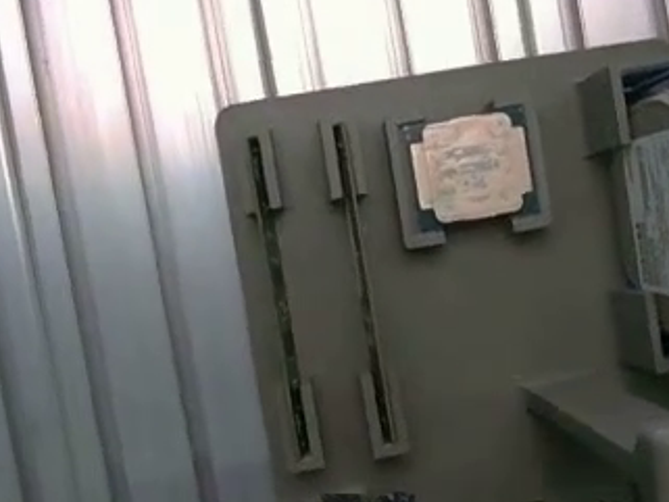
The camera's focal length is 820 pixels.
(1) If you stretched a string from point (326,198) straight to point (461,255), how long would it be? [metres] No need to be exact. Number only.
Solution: 0.06
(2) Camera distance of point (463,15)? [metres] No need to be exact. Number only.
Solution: 0.37
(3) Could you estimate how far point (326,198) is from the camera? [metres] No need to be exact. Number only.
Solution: 0.36
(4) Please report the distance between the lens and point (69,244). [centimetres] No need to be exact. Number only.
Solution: 37
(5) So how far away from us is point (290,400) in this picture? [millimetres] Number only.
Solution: 340
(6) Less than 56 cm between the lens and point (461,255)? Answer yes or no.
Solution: yes
